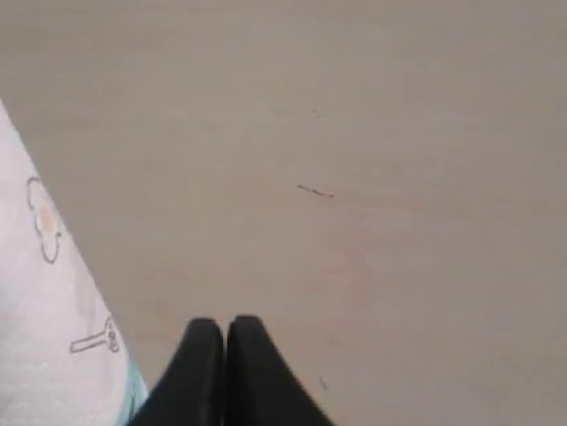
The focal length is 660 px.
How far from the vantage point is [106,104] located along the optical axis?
0.47 m

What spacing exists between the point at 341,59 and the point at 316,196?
5.04 inches

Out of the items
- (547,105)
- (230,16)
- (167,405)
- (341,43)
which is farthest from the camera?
(230,16)

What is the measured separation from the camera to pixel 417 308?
33.6 centimetres

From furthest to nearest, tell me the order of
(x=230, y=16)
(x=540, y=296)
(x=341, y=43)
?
(x=230, y=16)
(x=341, y=43)
(x=540, y=296)

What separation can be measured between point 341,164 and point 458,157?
67 millimetres

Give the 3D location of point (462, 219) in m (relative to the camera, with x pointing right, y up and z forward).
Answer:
(0.096, -0.003, 0.368)

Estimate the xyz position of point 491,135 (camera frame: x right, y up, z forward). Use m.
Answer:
(0.123, 0.047, 0.406)

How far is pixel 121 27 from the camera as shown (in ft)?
1.72

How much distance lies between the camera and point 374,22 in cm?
49.1

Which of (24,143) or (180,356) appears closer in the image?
(180,356)

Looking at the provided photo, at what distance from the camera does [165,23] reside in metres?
0.52

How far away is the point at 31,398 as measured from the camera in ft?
0.60

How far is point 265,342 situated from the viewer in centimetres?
10.8

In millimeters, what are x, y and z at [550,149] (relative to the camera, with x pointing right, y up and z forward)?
(152, 36, 394)

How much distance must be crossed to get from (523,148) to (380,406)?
181 mm

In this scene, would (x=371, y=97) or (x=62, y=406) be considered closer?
(x=62, y=406)

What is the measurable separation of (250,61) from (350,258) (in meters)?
0.19

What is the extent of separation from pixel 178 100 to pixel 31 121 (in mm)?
107

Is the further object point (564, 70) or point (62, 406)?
point (564, 70)

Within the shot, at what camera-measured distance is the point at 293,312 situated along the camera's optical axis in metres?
0.34

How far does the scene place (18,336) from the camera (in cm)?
16.8

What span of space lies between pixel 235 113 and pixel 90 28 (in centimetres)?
17.4
